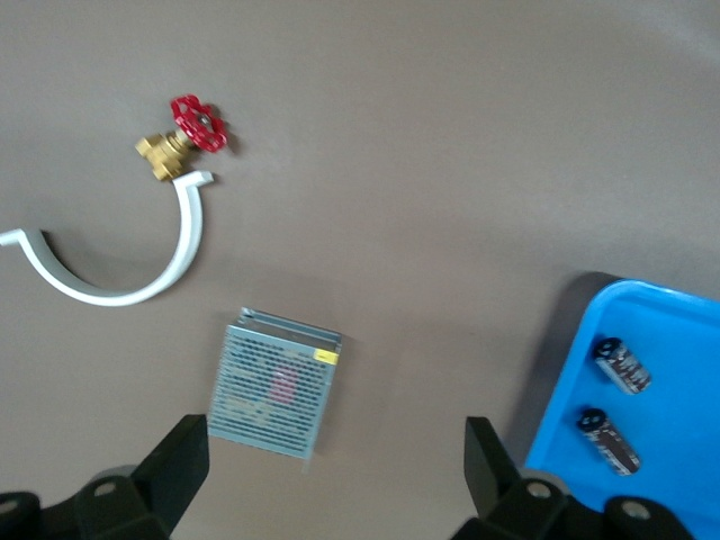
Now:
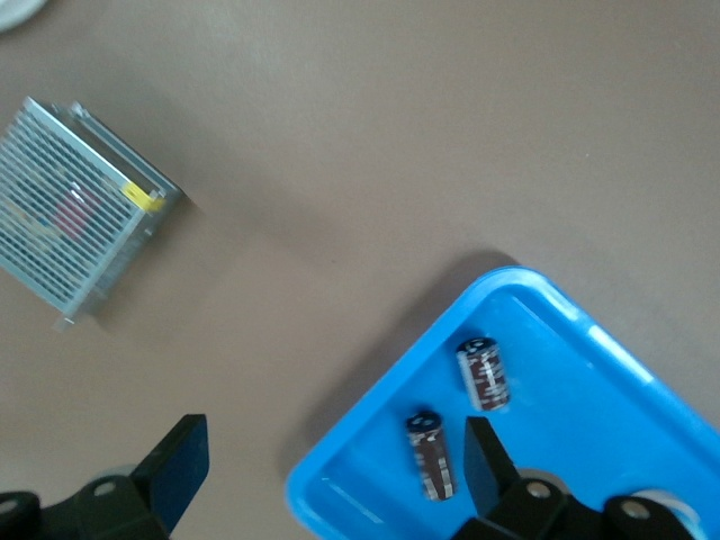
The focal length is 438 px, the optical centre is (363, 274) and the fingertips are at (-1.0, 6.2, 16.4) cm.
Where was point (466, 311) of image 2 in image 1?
[591, 329]
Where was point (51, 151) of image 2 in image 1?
[251, 352]
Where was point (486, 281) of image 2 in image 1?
[597, 301]
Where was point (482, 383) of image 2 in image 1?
[626, 374]
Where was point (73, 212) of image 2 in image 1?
[282, 385]
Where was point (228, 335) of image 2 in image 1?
[416, 420]
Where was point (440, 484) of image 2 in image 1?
[627, 460]
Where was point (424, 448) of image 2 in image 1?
[604, 439]
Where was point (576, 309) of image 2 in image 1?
[670, 291]
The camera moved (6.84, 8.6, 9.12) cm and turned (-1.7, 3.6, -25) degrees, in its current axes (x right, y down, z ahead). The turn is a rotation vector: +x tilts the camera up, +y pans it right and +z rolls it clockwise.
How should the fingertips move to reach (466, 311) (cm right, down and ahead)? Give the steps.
In image 1: (591, 329)
Lens distortion: small
Corrected for the turn = (591, 329) rotated by (1.7, -3.6, 25) degrees = (517, 397)
Disparity in y = 397 - 311 = 86 px
Pixels from centre = 397 - 274 = 123 px
Depth = (focal length × move down - pixels from centre × move ahead) / disparity = (438 × 8.6 - 123 × 9.12) / 86 = (3766.8 - 1121.76) / 86 = 2645.04 / 86 = 30.8 cm
Right of the camera = (x - centre x) × depth / focal length = (466 - 363) × 30.8 / 438 = 7.2 cm
Down from the camera = (y - centre y) × depth / focal length = (311 - 274) × 30.8 / 438 = 2.6 cm
Offset = (right, down, depth) - fingertips = (7.2, 2.6, 30.8) - (-1.0, 6.2, 16.4) = (8.2, -3.6, 14.4) cm
Between the fingers? no
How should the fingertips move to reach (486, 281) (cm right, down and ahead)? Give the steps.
In image 1: (597, 301)
Lens distortion: small
Corrected for the turn = (597, 301) rotated by (1.7, -3.6, 25) degrees = (533, 375)
Disparity in y = 375 - 281 = 94 px
Pixels from centre = 375 - 274 = 101 px
Depth = (focal length × move down - pixels from centre × move ahead) / disparity = (438 × 8.6 - 101 × 9.12) / 94 = (3766.8 - 921.12) / 94 = 2845.68 / 94 = 30.3 cm
Right of the camera = (x - centre x) × depth / focal length = (486 - 363) × 30.3 / 438 = 8.5 cm
Down from the camera = (y - centre y) × depth / focal length = (281 - 274) × 30.3 / 438 = 0.5 cm
Offset = (right, down, depth) - fingertips = (8.5, 0.5, 30.3) - (-1.0, 6.2, 16.4) = (9.5, -5.7, 13.9) cm
Between the fingers? no
